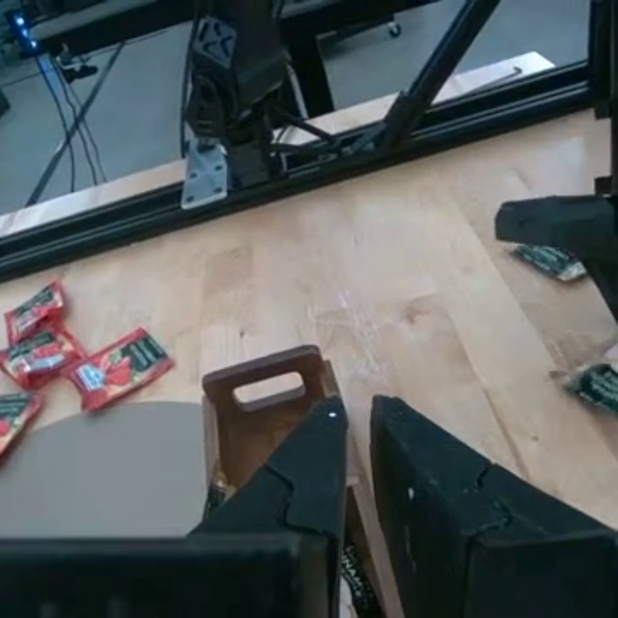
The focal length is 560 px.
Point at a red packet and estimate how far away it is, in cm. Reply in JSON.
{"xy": [133, 361], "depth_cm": 44.0}
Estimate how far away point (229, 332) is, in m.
0.44
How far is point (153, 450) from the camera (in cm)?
37.2
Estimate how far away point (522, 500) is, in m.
0.06
